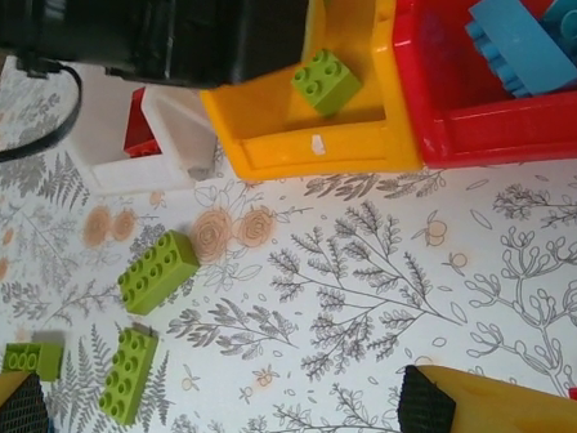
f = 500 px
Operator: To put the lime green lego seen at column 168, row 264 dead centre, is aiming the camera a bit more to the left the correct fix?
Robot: Yes.
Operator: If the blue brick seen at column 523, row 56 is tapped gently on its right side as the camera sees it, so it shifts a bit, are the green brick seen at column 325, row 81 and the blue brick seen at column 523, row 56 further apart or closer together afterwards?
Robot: Closer together.
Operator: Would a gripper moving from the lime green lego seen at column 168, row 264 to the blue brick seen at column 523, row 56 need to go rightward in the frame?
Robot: Yes.
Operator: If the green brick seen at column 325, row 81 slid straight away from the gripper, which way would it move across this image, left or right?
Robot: Right.
